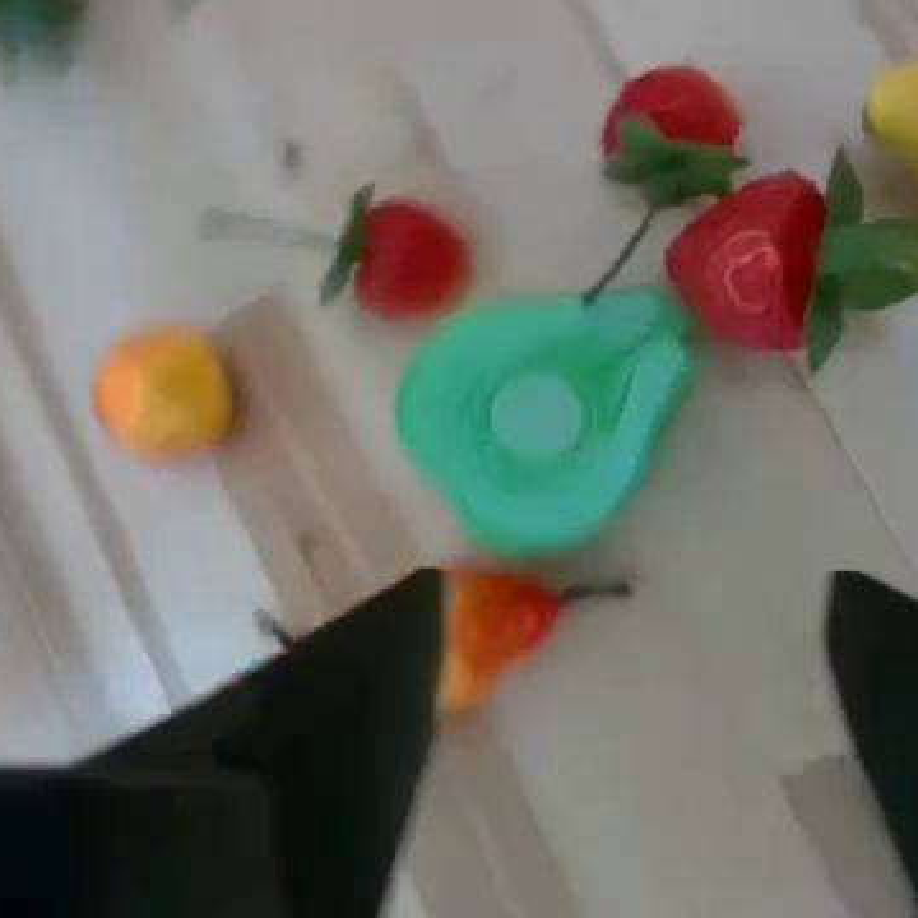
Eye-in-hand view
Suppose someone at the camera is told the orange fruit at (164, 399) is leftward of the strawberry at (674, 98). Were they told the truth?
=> Yes.
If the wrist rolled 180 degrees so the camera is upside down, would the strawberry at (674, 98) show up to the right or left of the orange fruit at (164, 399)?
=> Left.
